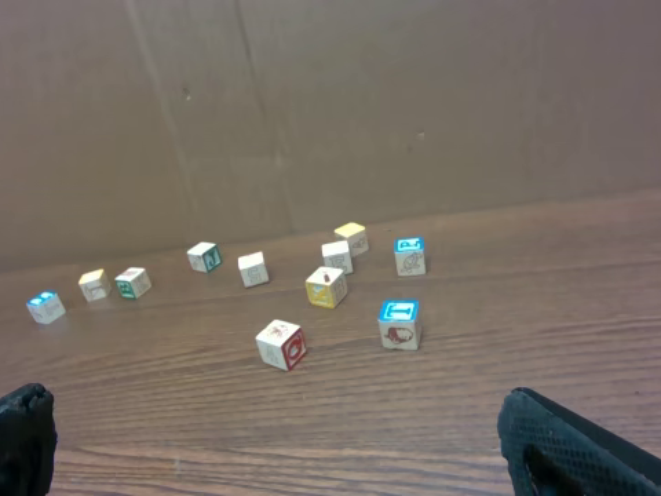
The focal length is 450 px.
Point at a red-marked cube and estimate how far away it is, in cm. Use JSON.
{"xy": [281, 343], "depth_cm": 37.8}
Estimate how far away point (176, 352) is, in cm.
45.5
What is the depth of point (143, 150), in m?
0.656
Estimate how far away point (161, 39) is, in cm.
57.4
